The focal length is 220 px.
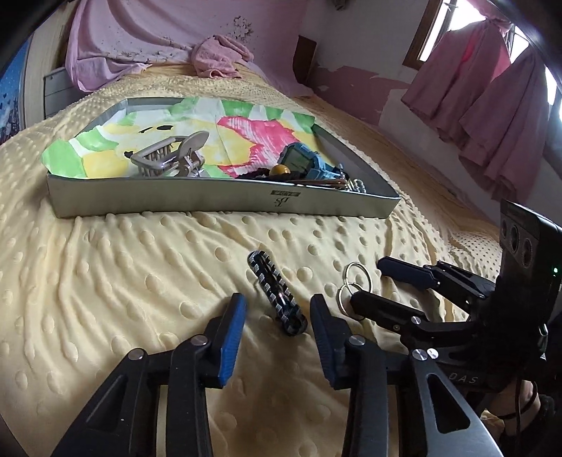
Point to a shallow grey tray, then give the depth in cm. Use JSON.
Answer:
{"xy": [211, 200], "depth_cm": 13.9}

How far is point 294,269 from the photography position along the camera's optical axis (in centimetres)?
13.9

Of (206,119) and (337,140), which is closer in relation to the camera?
(206,119)

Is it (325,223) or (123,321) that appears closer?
(123,321)

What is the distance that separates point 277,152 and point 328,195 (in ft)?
0.453

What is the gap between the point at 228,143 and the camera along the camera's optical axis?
0.806 feet

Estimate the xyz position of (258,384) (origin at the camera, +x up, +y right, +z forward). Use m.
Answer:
(-0.068, -0.009, 0.089)

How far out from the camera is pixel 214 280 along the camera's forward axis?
113 mm

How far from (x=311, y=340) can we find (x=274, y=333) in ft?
0.073

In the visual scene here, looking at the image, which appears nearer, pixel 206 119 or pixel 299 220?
pixel 299 220

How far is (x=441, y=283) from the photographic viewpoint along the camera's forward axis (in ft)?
0.480

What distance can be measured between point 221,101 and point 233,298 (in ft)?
1.054

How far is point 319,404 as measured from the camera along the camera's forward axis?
8.7cm

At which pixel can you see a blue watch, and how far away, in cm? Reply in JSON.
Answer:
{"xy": [302, 165], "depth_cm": 19.2}

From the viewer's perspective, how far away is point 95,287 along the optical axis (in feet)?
0.262

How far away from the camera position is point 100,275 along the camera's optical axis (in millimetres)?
84

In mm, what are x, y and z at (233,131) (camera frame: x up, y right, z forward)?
(165, -65, 280)

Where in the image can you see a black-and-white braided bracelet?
(276,294)

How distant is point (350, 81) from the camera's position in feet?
3.639

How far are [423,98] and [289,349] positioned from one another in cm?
118.6
